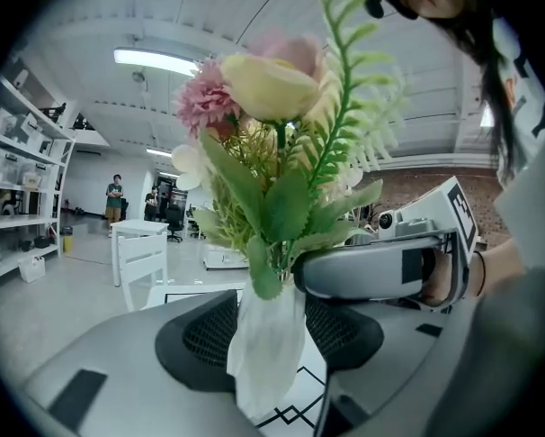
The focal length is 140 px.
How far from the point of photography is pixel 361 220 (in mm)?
2476

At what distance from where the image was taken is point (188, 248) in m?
3.207

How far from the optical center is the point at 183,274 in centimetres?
182.3

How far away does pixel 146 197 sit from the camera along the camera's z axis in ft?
10.741

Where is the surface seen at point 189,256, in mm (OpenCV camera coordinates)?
(-1841, 833, 2656)

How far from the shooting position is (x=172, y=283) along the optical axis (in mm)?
1496

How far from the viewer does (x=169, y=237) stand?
3.525m

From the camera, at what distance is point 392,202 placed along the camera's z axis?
7.042ft

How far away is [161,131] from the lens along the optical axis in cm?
241.5

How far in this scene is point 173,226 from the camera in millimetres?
3590
